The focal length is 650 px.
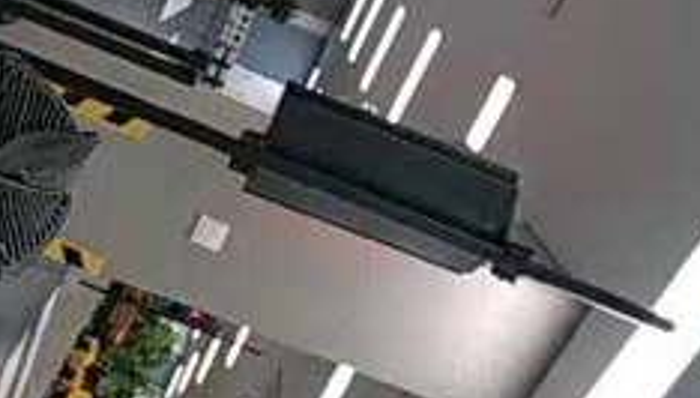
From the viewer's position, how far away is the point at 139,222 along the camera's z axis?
2.409 meters

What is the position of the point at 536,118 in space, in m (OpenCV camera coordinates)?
(1.048, -0.465, 3.806)

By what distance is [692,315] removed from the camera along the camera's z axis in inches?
88.59

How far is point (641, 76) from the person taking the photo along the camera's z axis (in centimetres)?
300.7

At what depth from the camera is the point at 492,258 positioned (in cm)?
177.2

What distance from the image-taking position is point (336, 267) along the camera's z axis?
2.520 metres

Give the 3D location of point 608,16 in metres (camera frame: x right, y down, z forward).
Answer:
(1.328, -0.952, 3.477)

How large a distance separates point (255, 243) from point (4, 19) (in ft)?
4.242

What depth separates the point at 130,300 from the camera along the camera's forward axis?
7783 mm

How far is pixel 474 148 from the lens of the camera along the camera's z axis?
14.596 feet

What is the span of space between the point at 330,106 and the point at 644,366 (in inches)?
57.59

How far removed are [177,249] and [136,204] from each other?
0.237m

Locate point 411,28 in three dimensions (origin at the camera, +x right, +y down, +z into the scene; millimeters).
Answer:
(657, -1883, 7161)

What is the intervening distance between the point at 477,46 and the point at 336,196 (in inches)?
149.24

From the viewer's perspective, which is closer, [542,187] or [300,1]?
[542,187]

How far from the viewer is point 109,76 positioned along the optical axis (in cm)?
234.9

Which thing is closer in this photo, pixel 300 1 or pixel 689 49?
pixel 689 49

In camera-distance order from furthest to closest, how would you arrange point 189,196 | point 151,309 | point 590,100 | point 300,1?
point 300,1 → point 151,309 → point 590,100 → point 189,196

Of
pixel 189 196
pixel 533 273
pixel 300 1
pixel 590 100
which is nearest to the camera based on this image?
pixel 533 273

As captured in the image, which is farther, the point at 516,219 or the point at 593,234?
the point at 516,219

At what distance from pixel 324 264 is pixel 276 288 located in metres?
0.210

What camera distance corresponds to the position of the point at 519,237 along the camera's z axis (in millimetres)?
3246

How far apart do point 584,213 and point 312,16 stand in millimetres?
7853
